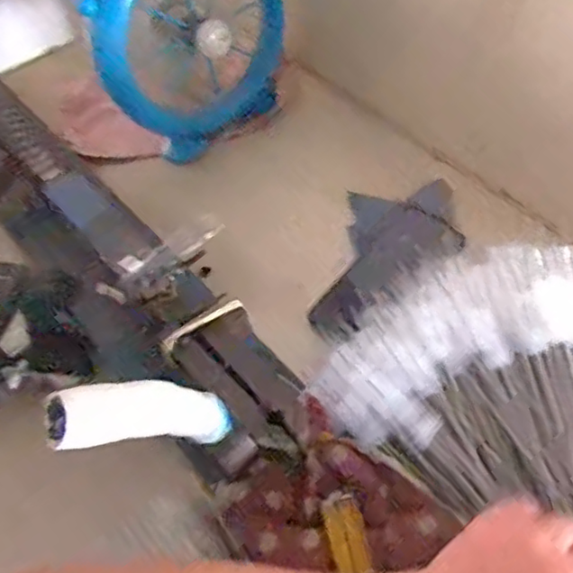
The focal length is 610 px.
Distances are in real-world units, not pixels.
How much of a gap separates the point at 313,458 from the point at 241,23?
0.550 metres

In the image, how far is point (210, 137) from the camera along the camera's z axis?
772 mm

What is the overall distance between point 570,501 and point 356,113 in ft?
1.760

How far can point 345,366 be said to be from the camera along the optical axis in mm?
449

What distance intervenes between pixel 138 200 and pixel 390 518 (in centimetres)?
50.3

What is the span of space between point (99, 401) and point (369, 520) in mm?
224

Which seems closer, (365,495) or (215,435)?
(215,435)

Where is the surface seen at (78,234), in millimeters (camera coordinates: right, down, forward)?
(-193, -52, 609)

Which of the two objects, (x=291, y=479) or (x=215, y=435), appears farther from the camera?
(x=291, y=479)

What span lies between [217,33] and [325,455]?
450mm

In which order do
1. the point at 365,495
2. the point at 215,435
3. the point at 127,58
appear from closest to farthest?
the point at 215,435 < the point at 365,495 < the point at 127,58

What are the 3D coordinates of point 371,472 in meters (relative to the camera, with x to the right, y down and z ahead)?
(0.061, 0.126, 0.439)

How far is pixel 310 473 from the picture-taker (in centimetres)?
44.2

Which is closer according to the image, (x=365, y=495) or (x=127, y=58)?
(x=365, y=495)

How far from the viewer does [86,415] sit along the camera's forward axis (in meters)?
0.296

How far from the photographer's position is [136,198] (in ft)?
2.565

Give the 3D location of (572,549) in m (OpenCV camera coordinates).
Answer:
(0.149, 0.135, 0.321)

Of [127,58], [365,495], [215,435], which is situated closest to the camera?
[215,435]

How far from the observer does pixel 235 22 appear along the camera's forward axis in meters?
0.743

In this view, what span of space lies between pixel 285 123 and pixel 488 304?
1.466ft

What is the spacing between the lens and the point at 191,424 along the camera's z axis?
0.342 metres

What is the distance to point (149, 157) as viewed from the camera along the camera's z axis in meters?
0.773

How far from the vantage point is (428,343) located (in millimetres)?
433
